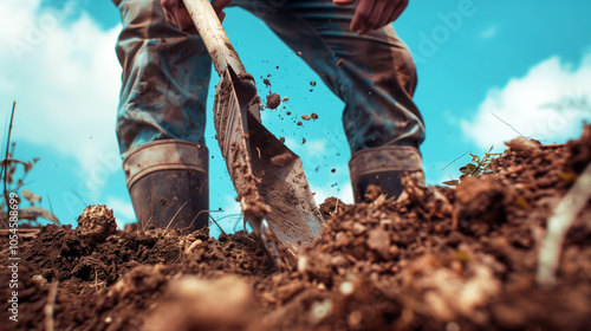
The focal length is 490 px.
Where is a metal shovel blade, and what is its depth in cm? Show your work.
Pixel: (264, 168)
Endpoints: (221, 76), (302, 244)
Apparent size = sqrt((302 - 221)^2 + (244 - 76)^2) = 187 px
Physical size ≈ 30.1 cm
Distance = focal length * physical size / apparent size = 490 * 30.1 / 187 = 78.9 cm
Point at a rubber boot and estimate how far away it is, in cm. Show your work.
Pixel: (169, 185)
Endpoints: (153, 142), (187, 233)
Apparent size = sqrt((187 - 153)^2 + (233 - 142)^2) = 97 px
Physical size ≈ 18.3 cm
Distance = focal length * physical size / apparent size = 490 * 18.3 / 97 = 92.4 cm
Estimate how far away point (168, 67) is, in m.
1.017
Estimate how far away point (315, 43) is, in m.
1.150
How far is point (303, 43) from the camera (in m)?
1.177
